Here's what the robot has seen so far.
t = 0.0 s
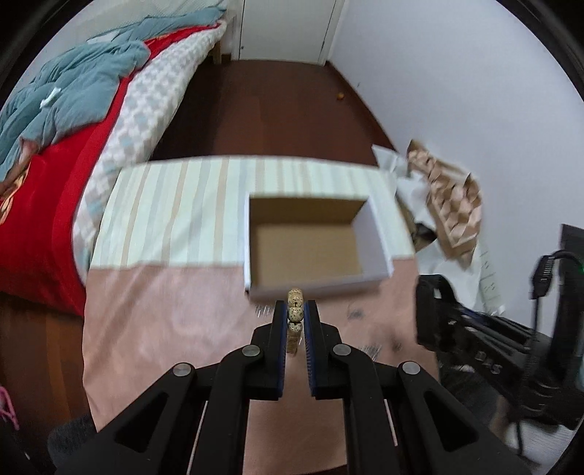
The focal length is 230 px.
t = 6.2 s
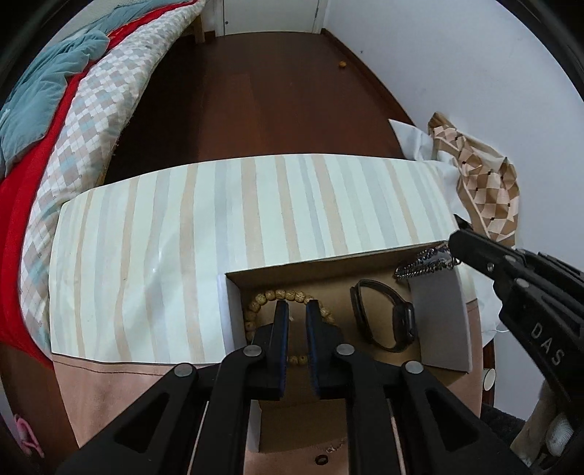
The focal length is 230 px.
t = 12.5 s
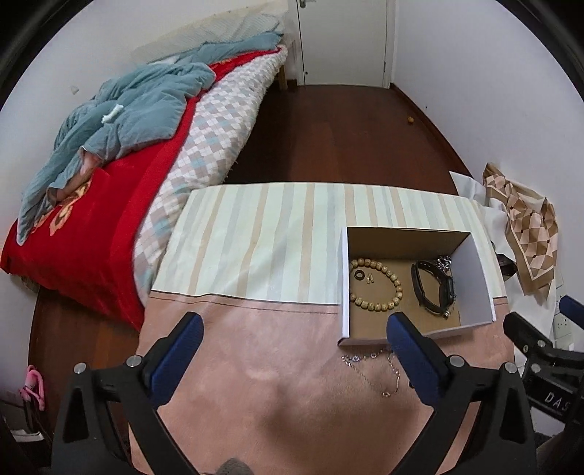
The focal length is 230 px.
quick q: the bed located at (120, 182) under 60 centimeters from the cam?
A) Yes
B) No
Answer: A
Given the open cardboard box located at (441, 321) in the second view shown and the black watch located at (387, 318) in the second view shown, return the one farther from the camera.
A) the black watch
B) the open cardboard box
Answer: A
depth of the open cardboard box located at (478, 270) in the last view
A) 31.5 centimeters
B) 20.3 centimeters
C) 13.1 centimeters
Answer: B
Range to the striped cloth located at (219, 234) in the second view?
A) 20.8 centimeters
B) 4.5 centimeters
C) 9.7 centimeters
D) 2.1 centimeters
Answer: A
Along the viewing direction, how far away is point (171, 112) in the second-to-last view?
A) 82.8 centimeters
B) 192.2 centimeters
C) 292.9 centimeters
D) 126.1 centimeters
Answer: A
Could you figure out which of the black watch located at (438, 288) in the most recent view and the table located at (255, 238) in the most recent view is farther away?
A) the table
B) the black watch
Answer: A
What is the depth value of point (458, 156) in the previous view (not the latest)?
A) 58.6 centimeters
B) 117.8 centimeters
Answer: A
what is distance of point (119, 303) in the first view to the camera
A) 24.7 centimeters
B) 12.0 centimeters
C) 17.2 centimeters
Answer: A
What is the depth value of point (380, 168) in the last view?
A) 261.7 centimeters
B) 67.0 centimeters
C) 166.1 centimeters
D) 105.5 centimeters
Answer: D
